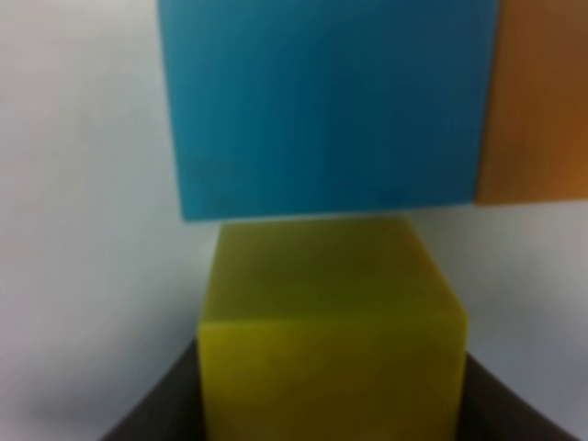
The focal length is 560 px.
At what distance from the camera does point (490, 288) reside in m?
0.14

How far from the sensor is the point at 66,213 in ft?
0.40

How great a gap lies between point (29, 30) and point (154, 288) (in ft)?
0.20

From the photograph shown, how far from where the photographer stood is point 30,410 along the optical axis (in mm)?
140

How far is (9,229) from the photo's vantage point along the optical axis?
0.12 meters

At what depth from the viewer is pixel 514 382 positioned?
10.3 cm

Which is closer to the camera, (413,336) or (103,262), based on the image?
(413,336)

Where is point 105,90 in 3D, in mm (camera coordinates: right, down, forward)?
(-39, -27, 115)

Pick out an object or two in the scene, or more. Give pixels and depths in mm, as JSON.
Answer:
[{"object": "yellow cube", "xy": [331, 341], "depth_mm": 98}]

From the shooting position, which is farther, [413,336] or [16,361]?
[16,361]

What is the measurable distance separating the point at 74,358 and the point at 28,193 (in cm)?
4.2

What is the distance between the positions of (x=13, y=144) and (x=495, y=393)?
0.11m

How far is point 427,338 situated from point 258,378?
0.03 meters

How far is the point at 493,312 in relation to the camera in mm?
144

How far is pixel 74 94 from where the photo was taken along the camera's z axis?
115 mm

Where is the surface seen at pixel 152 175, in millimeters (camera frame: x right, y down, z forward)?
(-31, -10, 120)

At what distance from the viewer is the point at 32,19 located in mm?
108
